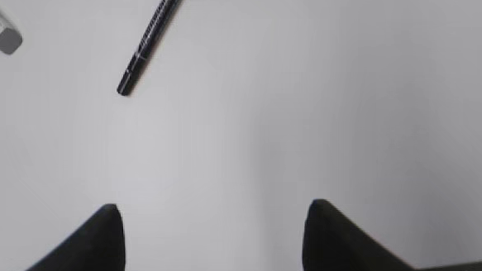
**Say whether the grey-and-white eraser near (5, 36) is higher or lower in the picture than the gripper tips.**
Higher

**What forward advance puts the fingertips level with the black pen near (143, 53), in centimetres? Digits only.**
16.5

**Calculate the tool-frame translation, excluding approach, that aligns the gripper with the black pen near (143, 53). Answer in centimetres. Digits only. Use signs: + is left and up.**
4.3, 2.1

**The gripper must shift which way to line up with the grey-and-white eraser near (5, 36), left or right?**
left

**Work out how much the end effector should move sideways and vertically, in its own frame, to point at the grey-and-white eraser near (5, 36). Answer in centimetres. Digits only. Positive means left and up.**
13.2, 3.0

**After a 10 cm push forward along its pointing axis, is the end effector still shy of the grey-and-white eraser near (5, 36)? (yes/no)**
Yes

